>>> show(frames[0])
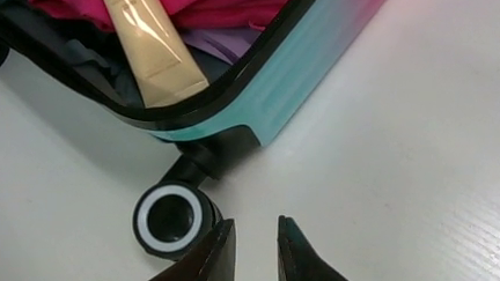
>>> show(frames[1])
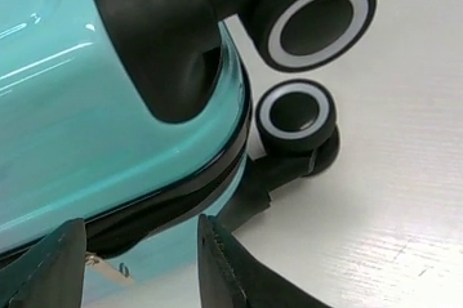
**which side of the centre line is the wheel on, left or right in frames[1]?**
Right

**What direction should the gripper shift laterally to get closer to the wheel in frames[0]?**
Left

